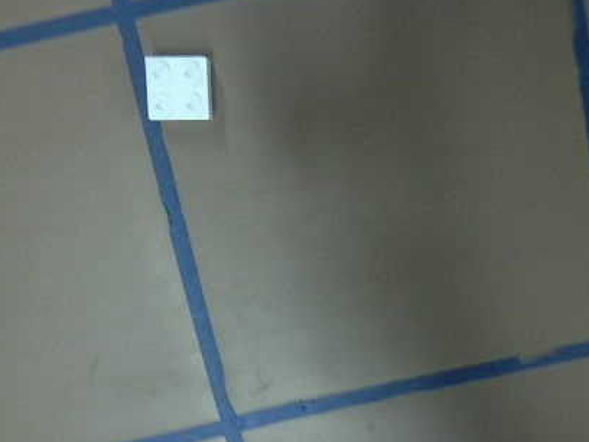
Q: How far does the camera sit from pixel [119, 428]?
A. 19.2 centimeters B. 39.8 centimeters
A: B
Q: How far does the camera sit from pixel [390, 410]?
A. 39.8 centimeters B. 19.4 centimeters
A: A
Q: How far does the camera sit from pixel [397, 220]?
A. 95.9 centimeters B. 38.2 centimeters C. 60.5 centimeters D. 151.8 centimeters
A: B
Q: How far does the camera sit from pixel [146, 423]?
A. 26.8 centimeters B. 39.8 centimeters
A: B
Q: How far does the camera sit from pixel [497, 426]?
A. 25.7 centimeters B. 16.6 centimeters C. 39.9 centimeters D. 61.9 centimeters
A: C
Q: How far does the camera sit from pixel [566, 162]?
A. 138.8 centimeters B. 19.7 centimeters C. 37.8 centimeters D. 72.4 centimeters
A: C
